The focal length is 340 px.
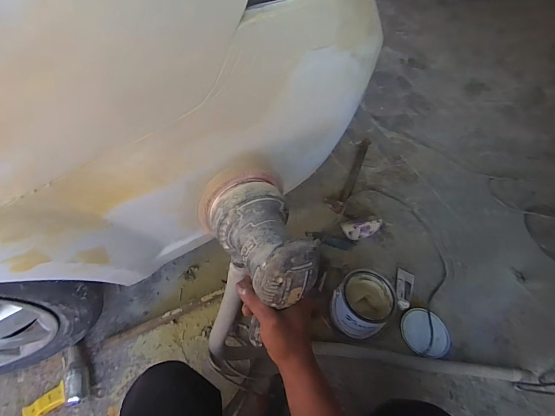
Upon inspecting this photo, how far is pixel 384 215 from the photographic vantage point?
128.5 centimetres

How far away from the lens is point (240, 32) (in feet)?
1.166

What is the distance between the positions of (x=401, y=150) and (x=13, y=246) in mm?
1413

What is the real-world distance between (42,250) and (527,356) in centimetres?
127.3

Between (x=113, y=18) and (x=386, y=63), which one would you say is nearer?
(x=113, y=18)

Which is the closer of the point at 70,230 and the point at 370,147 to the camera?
the point at 70,230

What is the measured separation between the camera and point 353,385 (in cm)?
92.6

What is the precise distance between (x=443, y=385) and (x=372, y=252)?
414mm

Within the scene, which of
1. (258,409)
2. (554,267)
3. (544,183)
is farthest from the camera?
(544,183)

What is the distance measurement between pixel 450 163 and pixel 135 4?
1.405 metres

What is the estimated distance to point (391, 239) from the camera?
1226 millimetres

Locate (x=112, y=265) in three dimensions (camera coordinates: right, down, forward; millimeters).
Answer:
(-281, 99, 556)

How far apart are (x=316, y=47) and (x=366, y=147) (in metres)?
1.062

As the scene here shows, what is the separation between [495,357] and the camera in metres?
1.038

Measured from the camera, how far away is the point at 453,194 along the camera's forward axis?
136.8 centimetres

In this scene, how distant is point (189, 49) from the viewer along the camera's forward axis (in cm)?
33.8

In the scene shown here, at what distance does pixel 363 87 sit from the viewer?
0.593 metres

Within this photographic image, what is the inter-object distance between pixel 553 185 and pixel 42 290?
1.856m

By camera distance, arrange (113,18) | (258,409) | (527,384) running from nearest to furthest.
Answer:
(113,18) → (258,409) → (527,384)

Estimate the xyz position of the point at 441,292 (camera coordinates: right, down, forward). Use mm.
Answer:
(505, 263, 1126)

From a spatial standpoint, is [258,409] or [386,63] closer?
[258,409]

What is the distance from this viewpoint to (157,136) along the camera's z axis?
39.8 cm

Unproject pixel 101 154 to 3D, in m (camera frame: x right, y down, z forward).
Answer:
(-0.207, -0.063, 0.382)
